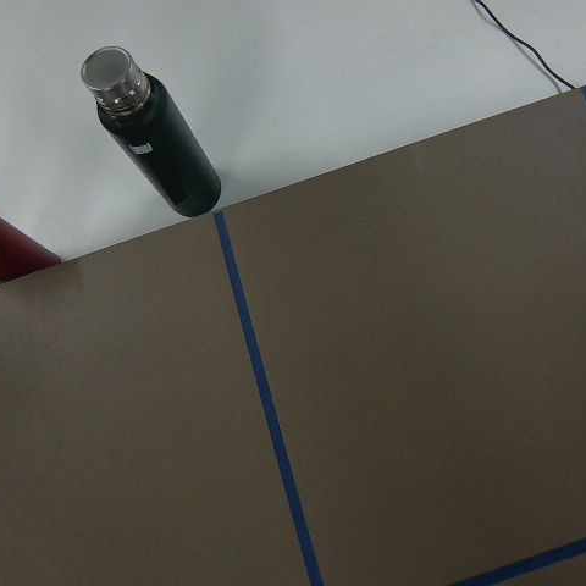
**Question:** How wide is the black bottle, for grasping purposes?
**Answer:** 6.5cm

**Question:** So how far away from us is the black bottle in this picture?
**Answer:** 51.9cm

